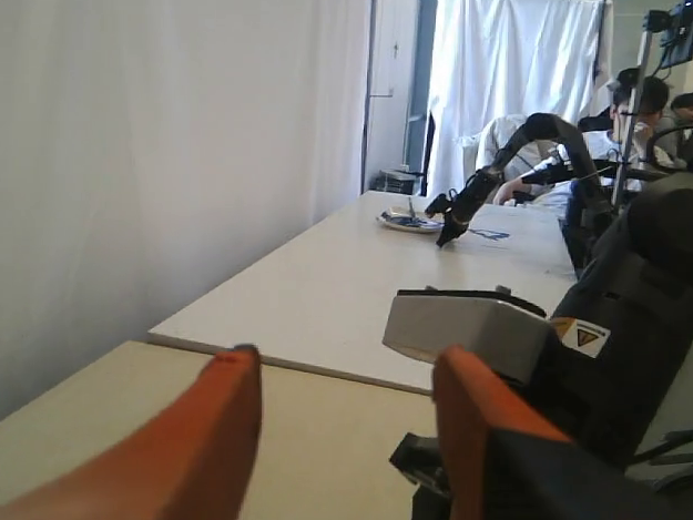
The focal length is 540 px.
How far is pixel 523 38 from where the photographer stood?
3.290m

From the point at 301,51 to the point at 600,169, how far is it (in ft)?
2.843

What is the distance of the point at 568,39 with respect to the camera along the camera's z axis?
3.235 m

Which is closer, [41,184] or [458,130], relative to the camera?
[41,184]

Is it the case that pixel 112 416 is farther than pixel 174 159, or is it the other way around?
pixel 174 159

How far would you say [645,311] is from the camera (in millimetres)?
255

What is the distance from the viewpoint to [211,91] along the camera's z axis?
116.7cm

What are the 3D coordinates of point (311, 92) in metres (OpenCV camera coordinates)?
(-0.109, -0.515, 1.662)

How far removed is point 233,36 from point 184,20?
0.183 meters

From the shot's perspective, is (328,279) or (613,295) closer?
(613,295)

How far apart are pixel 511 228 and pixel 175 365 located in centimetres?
130.6

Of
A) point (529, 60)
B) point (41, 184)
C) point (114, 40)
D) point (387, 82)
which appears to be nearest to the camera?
point (41, 184)

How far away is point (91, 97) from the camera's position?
0.855 m

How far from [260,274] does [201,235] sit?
0.511 ft

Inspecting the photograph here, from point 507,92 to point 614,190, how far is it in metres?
2.180

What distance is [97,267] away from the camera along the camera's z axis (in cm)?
93.8

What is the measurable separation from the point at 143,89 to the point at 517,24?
2935 mm

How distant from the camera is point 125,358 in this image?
2.832 feet

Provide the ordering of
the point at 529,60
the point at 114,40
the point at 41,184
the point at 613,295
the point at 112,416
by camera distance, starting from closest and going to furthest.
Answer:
the point at 613,295
the point at 112,416
the point at 41,184
the point at 114,40
the point at 529,60

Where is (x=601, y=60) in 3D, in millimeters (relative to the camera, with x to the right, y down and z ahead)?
(1502, -1177, 3200)

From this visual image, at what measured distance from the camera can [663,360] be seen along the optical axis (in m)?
0.248

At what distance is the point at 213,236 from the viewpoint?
49.85 inches

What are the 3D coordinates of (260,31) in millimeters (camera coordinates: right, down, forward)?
(-211, -557, 1318)
